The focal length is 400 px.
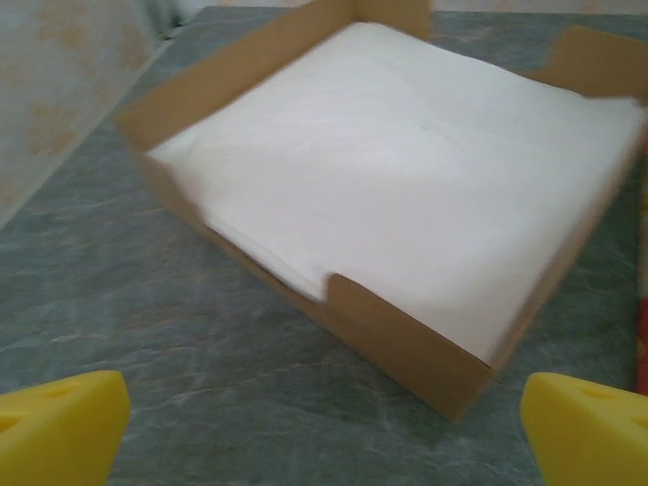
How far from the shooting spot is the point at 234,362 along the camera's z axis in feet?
0.581

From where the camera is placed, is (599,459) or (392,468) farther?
(392,468)

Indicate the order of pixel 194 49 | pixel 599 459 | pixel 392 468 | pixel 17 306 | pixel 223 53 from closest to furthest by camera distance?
pixel 599 459
pixel 392 468
pixel 17 306
pixel 223 53
pixel 194 49

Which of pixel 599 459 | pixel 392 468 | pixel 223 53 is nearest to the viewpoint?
pixel 599 459

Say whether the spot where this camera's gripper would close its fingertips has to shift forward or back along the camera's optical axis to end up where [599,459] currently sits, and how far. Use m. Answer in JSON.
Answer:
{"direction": "back", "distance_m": 0.024}

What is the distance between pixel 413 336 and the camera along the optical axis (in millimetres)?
127

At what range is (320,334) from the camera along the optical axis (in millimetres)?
182

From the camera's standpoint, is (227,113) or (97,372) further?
(227,113)

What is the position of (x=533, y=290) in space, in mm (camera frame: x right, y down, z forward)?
(83, 18, 153)

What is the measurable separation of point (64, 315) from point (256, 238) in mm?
109

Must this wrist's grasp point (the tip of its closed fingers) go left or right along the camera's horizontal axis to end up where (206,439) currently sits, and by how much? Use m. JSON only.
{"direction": "left", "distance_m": 0.046}

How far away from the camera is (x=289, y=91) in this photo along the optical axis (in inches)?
9.94

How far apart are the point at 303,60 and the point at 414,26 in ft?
0.275

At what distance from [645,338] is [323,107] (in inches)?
7.67

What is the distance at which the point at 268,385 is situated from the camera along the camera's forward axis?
0.170 metres

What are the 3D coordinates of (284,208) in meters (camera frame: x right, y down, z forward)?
(-0.017, -0.017, 0.191)

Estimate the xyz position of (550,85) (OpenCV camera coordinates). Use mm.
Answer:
(142, -97, 242)

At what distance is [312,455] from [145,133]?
183 millimetres

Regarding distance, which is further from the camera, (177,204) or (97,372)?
(177,204)

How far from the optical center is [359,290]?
12.9 cm

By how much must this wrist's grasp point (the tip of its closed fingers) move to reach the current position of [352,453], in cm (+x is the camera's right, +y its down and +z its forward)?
(1.2, 4.5, 5.8)

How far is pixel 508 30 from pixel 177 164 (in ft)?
0.995

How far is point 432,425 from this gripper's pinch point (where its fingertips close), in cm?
8.4

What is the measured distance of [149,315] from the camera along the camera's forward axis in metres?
0.195

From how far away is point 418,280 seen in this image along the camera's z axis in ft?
0.526

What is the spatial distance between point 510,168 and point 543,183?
1.7cm

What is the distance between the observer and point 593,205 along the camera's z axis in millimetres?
180
